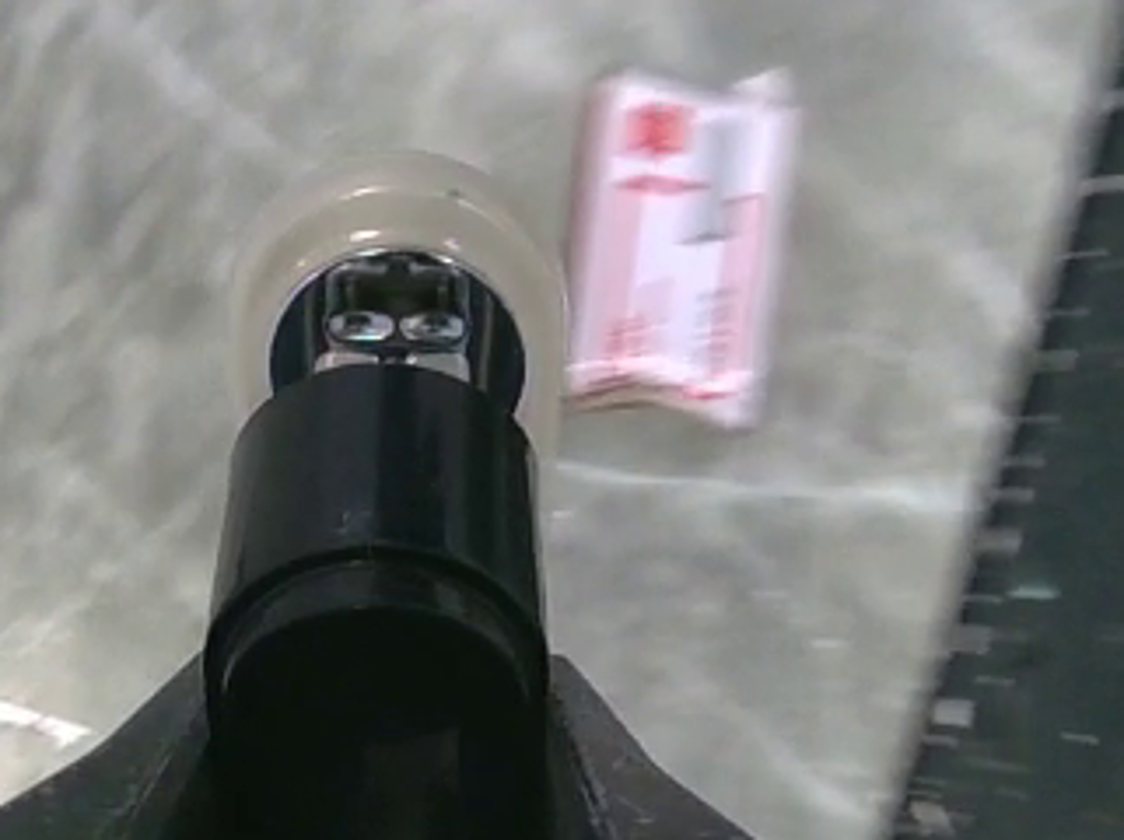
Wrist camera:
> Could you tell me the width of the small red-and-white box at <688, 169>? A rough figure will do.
0.04 meters
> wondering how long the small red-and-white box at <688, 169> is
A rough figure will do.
0.07 meters
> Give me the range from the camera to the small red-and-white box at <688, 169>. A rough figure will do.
0.28 meters
